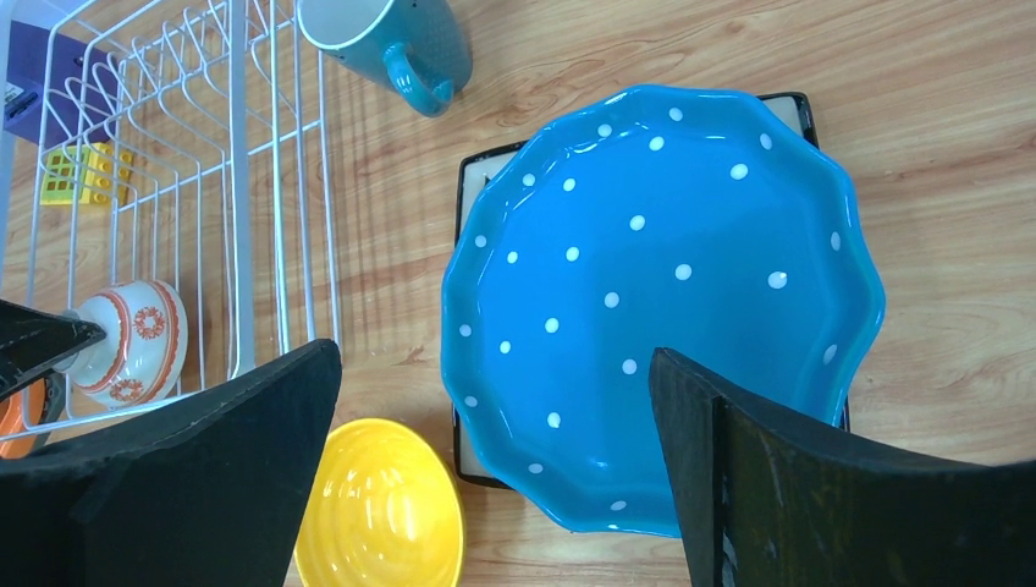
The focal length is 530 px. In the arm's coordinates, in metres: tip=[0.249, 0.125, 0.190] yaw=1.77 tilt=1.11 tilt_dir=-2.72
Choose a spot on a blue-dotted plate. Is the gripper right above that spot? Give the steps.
Blue-dotted plate: at (663, 232)
Spot straight below the gripper: (593, 367)
Gap right in the picture ≈ 0.035 m
Gap up in the picture ≈ 0.059 m
Picture right, in the arm's axes = (cos(yaw), sin(yaw)) = (cos(1.77), sin(1.77)) = (-0.198, 0.980)
Picture up, in the arm's axes = (-sin(yaw), cos(yaw)) = (-0.980, -0.198)
Move = gap right × picture right + gap up × picture up = 0.035 × (-0.198, 0.980) + 0.059 × (-0.980, -0.198) = (-0.065, 0.023) m
Target = tip + move = (0.249, 0.125) + (-0.065, 0.023) = (0.184, 0.148) m
Distance to move = √((-0.065)² + 0.023²) = 0.069 m
Lined up (within 0.02 m)? 0.069 ≥ 0.02, so no
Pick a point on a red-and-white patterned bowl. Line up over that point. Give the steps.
Red-and-white patterned bowl: at (124, 372)
Spot straight below the gripper: (593, 367)
Gap right in the picture ≈ -0.383 m
Gap up in the picture ≈ 0.005 m
Picture right, in the arm's axes = (cos(yaw), sin(yaw)) = (cos(1.77), sin(1.77)) = (-0.198, 0.980)
Picture up, in the arm's axes = (-sin(yaw), cos(yaw)) = (-0.980, -0.198)
Move = gap right × picture right + gap up × picture up = -0.383 × (-0.198, 0.980) + 0.005 × (-0.980, -0.198) = (0.071, -0.376) m
Target = tip + move = (0.249, 0.125) + (0.071, -0.376) = (0.320, -0.251) m
Distance to move = √(0.071² + (-0.376)²) = 0.383 m
Lined up to begin with (within 0.02 m)? 0.383 ≥ 0.02, so no
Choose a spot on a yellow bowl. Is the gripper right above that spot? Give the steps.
Yellow bowl: at (383, 520)
Spot straight below the gripper: (593, 367)
Gap right in the picture ≈ -0.158 m
Gap up in the picture ≈ -0.092 m
Picture right, in the arm's axes = (cos(yaw), sin(yaw)) = (cos(1.77), sin(1.77)) = (-0.198, 0.980)
Picture up, in the arm's axes = (-sin(yaw), cos(yaw)) = (-0.980, -0.198)
Move = gap right × picture right + gap up × picture up = -0.158 × (-0.198, 0.980) + (-0.092) × (-0.980, -0.198) = (0.121, -0.137) m
Target = tip + move = (0.249, 0.125) + (0.121, -0.137) = (0.370, -0.012) m
Distance to move = √(0.121² + (-0.137)²) = 0.183 m
Lined up (within 0.02 m)? 0.183 ≥ 0.02, so no
